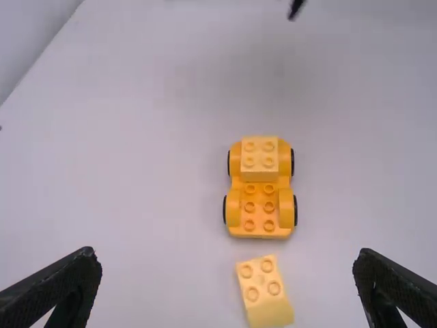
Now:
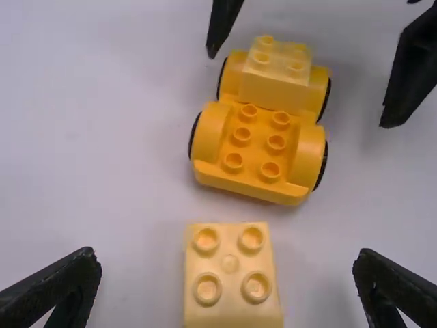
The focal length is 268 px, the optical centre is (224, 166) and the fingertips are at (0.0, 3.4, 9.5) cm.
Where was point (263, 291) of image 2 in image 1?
[277, 289]
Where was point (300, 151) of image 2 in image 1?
[281, 208]
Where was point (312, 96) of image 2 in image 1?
[283, 165]
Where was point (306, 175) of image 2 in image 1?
[288, 222]
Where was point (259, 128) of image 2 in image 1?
[258, 198]
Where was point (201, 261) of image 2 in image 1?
[246, 281]
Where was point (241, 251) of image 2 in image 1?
[263, 272]
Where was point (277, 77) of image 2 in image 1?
[260, 170]
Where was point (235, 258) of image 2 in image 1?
[261, 276]
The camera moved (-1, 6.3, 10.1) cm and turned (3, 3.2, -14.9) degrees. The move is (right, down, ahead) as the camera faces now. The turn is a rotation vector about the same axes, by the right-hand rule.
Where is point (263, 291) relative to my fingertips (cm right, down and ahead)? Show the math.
Match in image 1: (277, 289)
Lens distortion: small
Without the rotation = (277, 289) rotated by (-3, -3.2, 14.9) degrees = (227, 313)
Shift in x = 227 - 263 = -36 px
Pixels from centre = 227 - 224 = 3 px
Depth = (focal length * move right - pixels from centre * move ahead) / shift = (268 * (-1) - 3 * 10.1) / (-36) = (-268 - 30.3) / (-36) = -298.3 / (-36) = 8.3 cm
Right of the camera = (x - centre x) * depth / focal length = (263 - 224) * 8.3 / 268 = 1.2 cm
Down from the camera = (y - centre y) * depth / focal length = (291 - 166) * 8.3 / 268 = 3.9 cm
Offset = (right, down, depth) - fingertips = (1.2, 3.9, 8.3) - (0.0, 3.4, 9.5) = (1.2, 0.5, -1.2) cm
Between the fingers? yes
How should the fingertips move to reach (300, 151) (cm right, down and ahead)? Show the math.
Match in image 1: (281, 208)
Lens distortion: small
Without the rotation = (281, 208) rotated by (-3, -3.2, 14.9) degrees = (252, 233)
Shift in y = 233 - 151 = 82 px
Pixels from centre = 233 - 166 = 67 px
Depth = (focal length * move down - pixels from centre * move ahead) / shift = (268 * 6.3 - 67 * 10.1) / 82 = (1688.4 - 676.7) / 82 = 1011.7 / 82 = 12.3 cm
Right of the camera = (x - centre x) * depth / focal length = (300 - 224) * 12.3 / 268 = 3.5 cm
Down from the camera = (y - centre y) * depth / focal length = (151 - 166) * 12.3 / 268 = -0.7 cm
Offset = (right, down, depth) - fingertips = (3.5, -0.7, 12.3) - (0.0, 3.4, 9.5) = (3.5, -4.1, 2.8) cm
Between the fingers? no
